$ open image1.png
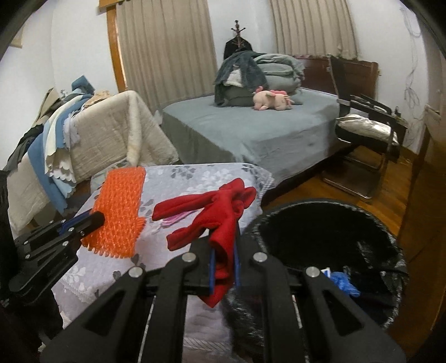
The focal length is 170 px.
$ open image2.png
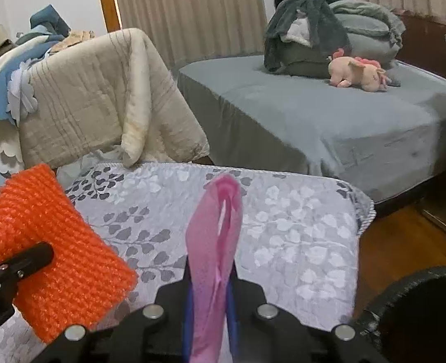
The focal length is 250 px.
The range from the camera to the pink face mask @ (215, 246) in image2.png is 91 millimeters.
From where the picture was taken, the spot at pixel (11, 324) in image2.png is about 221 millimeters away.
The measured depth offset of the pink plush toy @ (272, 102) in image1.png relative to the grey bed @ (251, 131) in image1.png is 322 millimeters.
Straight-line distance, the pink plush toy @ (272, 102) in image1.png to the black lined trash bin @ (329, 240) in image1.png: 1110 millimeters.
